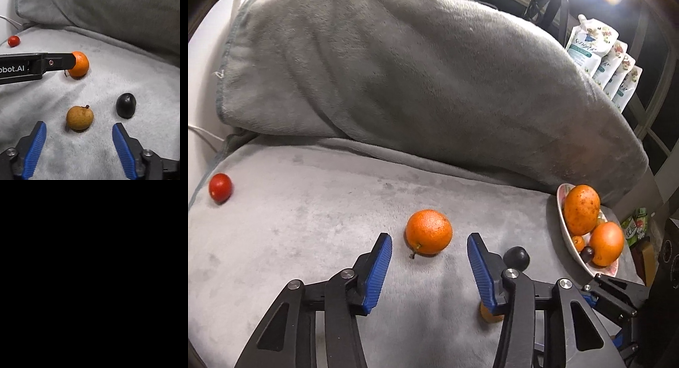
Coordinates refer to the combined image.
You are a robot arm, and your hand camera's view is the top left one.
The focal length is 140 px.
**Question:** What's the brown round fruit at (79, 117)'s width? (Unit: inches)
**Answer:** approx. 1.2 in

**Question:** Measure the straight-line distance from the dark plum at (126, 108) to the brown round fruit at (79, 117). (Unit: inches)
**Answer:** approx. 2.0 in

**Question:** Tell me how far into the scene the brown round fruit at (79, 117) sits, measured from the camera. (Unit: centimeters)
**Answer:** approx. 14.2 cm

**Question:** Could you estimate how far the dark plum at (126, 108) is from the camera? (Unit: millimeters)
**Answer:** approx. 143 mm

